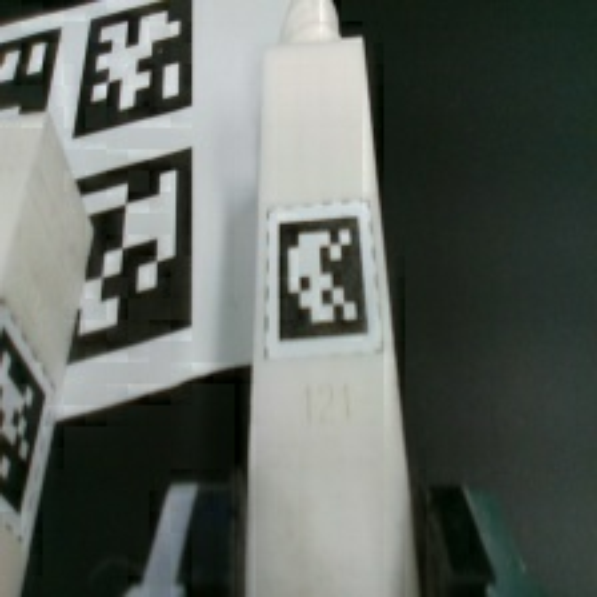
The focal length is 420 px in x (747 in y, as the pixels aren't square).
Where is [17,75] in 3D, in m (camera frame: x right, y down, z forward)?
(-0.132, -0.057, 0.195)

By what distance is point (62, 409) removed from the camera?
0.131m

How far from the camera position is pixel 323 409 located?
0.088 metres

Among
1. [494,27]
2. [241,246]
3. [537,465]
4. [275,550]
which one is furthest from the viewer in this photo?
[494,27]

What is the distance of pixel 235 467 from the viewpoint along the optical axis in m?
0.119

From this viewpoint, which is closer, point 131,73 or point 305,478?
point 305,478

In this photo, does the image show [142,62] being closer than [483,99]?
No

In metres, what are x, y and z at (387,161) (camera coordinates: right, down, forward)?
(0.031, -0.027, 0.154)

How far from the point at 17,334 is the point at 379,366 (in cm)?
9.9

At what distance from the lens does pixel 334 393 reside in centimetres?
8.9

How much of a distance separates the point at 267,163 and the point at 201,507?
56 mm

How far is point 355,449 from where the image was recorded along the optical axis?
0.278ft

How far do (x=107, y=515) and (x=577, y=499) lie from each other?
12.4 centimetres

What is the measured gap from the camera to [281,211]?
0.358 ft

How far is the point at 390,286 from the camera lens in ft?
0.442

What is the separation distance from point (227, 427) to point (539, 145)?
0.121m

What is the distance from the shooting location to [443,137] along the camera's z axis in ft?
0.509

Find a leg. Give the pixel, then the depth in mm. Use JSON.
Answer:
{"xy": [326, 294], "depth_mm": 99}

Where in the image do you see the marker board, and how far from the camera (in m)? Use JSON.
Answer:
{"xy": [134, 161], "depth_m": 0.167}
